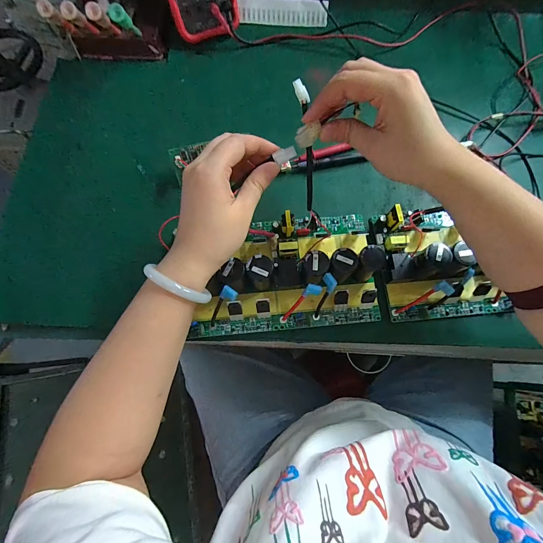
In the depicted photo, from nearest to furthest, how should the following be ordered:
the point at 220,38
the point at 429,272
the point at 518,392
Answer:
the point at 429,272 < the point at 220,38 < the point at 518,392

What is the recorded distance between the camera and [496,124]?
424 mm

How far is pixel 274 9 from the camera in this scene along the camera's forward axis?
0.477 metres

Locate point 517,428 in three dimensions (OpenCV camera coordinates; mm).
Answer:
(655, 415, 772)

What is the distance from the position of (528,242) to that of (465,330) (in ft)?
0.515

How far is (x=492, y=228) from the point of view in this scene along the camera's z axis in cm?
24.2

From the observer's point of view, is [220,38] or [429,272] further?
[220,38]

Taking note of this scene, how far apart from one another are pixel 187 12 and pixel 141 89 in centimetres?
12.4

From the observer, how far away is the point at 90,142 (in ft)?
1.389

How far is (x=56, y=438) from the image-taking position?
247 mm

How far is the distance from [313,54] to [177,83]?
220mm

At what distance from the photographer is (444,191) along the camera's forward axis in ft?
0.804

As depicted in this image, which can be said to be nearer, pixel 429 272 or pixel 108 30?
pixel 429 272

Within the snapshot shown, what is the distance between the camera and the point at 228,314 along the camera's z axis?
0.342 metres

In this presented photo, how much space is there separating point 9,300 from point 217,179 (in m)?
0.320

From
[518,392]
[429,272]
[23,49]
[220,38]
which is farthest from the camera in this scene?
[518,392]

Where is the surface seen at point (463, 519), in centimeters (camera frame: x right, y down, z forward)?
(13.7, 17.6, 20.8)

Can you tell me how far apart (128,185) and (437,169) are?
37.4cm

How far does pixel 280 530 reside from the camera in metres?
0.200

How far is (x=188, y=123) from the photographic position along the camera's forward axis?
445mm

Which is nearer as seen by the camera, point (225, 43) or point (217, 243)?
point (217, 243)

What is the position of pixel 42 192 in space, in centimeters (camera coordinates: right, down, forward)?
(-28.9, -10.0, 38.6)

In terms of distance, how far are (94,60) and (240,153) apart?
38.7cm
